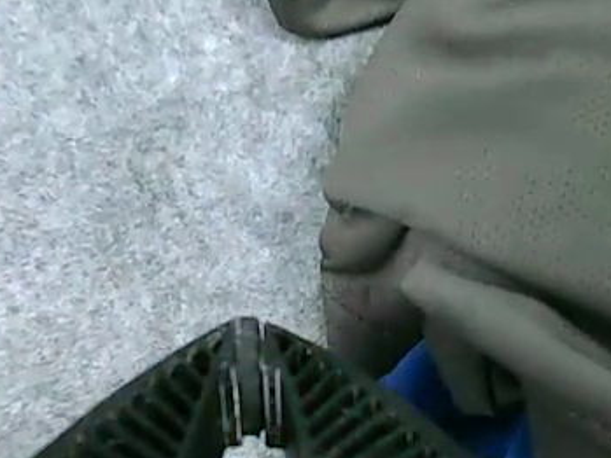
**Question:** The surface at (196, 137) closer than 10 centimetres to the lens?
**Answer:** no

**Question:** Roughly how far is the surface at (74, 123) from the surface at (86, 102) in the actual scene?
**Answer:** 0.5 centimetres

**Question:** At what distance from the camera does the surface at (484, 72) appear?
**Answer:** 15.5 centimetres

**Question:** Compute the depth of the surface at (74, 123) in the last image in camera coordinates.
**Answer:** 16.8 centimetres

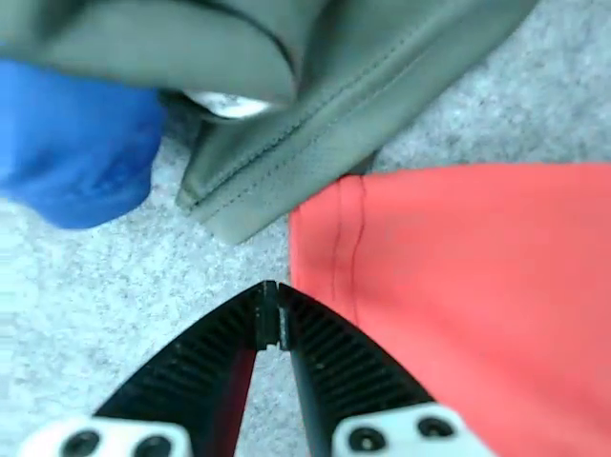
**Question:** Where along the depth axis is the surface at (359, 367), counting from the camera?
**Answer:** 9.0 centimetres

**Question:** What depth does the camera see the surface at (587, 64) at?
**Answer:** 12.4 centimetres

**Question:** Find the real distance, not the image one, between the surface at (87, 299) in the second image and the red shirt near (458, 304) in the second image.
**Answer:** 12.4 centimetres

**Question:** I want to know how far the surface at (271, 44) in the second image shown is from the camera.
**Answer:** 7.7 centimetres

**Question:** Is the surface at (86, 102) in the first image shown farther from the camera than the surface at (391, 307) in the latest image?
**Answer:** yes

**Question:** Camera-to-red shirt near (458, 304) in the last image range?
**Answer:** 13.5 centimetres

